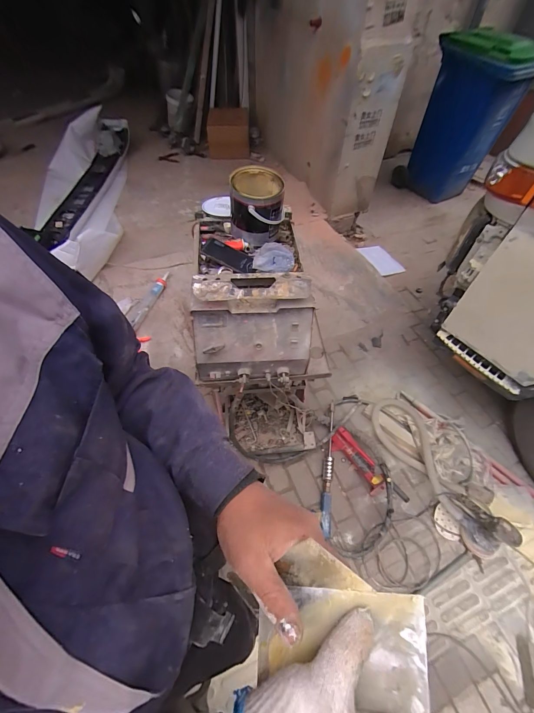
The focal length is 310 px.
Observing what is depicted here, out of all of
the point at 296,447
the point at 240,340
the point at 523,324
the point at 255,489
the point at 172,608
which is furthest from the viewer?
the point at 296,447

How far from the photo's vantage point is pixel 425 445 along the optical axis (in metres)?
1.441

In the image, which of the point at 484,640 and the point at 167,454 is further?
the point at 484,640

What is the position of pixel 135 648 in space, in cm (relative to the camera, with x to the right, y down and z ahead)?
(-9.2, 20.4, 21.5)

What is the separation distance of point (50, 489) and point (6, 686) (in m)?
0.092

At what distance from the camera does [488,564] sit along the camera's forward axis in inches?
47.97

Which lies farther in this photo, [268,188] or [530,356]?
[530,356]

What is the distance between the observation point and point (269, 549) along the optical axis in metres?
0.275

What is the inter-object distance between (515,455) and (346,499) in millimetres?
899

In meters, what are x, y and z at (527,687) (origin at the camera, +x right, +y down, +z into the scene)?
(0.856, 1.087, 1.010)

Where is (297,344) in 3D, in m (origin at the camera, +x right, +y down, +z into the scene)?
(0.091, -0.037, 0.915)

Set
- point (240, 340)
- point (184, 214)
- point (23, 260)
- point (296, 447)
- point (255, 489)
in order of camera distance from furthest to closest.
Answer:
1. point (184, 214)
2. point (296, 447)
3. point (240, 340)
4. point (255, 489)
5. point (23, 260)

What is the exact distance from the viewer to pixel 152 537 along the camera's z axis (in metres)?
0.289

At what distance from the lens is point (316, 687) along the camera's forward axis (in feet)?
0.689

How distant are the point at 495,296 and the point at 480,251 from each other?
0.165 metres

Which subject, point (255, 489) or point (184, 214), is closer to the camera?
point (255, 489)

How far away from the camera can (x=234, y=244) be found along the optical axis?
0.946 metres

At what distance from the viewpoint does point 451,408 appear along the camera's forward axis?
1628 millimetres

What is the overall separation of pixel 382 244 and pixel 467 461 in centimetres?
170.0

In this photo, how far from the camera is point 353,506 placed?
1.352 metres

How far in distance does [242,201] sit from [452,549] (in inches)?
59.38

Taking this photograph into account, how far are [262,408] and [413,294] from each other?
138.0 cm

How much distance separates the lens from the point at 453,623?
112.4 cm
